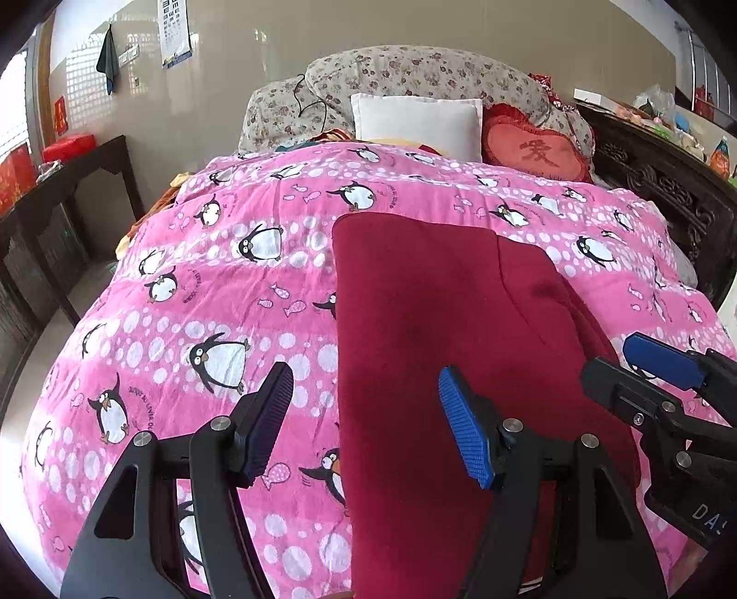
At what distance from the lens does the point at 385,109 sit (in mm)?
701

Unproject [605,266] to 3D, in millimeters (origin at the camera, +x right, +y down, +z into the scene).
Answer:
(268, -38, 230)

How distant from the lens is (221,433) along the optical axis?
7.1 centimetres

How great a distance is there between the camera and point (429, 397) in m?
0.130

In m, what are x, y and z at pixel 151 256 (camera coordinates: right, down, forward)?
(-0.300, -0.062, 0.314)

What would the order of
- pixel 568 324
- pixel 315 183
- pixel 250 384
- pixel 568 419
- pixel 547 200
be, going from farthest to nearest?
1. pixel 547 200
2. pixel 315 183
3. pixel 250 384
4. pixel 568 324
5. pixel 568 419

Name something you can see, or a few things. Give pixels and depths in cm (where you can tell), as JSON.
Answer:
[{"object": "red heart cushion", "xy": [535, 148], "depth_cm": 67.8}, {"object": "pink penguin blanket", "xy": [207, 277], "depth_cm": 25.2}, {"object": "white pillow", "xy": [415, 125], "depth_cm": 68.3}, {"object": "dark wooden side table", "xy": [52, 189]}, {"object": "floral quilt", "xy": [415, 74], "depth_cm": 69.8}, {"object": "dark red fleece garment", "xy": [438, 323], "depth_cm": 16.2}]

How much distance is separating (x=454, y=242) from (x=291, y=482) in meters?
0.206

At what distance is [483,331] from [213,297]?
22.5cm

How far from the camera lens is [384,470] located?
0.349 feet

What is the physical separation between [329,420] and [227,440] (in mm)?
114

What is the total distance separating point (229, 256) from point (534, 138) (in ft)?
3.091

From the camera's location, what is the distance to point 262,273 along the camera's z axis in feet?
0.864

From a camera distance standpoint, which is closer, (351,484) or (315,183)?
(351,484)

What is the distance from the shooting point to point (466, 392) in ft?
0.312

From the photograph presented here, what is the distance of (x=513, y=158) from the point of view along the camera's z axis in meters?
0.702

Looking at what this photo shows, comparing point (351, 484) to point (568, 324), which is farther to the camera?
point (568, 324)

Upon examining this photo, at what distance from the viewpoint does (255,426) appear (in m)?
0.078
